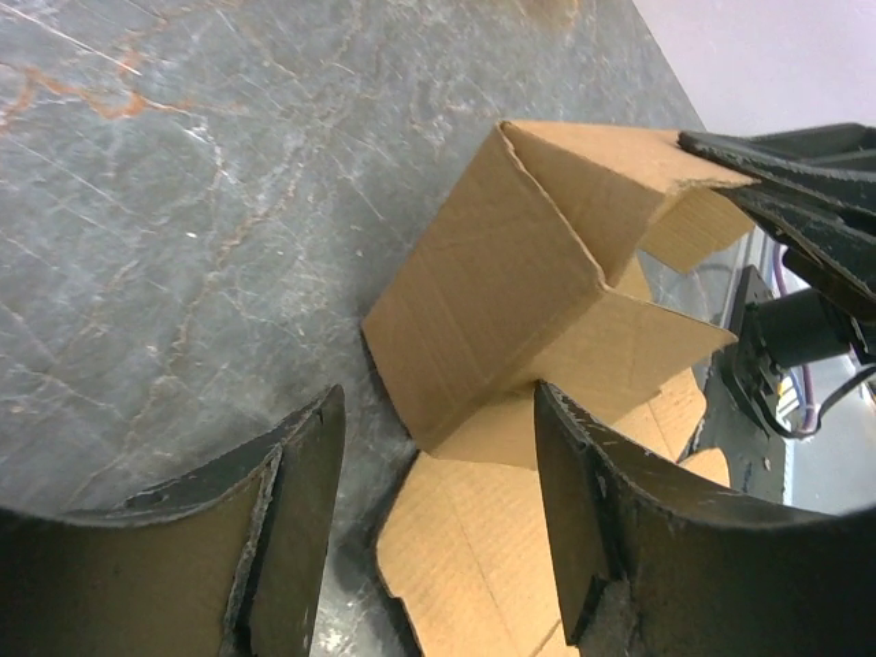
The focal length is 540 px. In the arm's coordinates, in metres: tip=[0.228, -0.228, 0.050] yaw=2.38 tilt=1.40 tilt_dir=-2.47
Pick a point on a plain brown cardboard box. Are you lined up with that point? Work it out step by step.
Plain brown cardboard box: at (507, 300)
Spot straight below the gripper: (353, 437)
Gap right in the picture ≈ 0.003 m
Gap up in the picture ≈ 0.020 m
Picture right, in the arm's axes = (cos(yaw), sin(yaw)) = (cos(2.38), sin(2.38)) = (-0.724, 0.690)
Picture up, in the arm's axes = (-sin(yaw), cos(yaw)) = (-0.690, -0.724)
Move = gap right × picture right + gap up × picture up = 0.003 × (-0.724, 0.690) + 0.020 × (-0.690, -0.724) = (-0.016, -0.012) m
Target = tip + move = (0.228, -0.228) + (-0.016, -0.012) = (0.212, -0.240) m
Distance to move = √((-0.016)² + (-0.012)²) = 0.02000 m
Lined up (within 0.02 m)? 0.02000 ≥ 0.02, so no
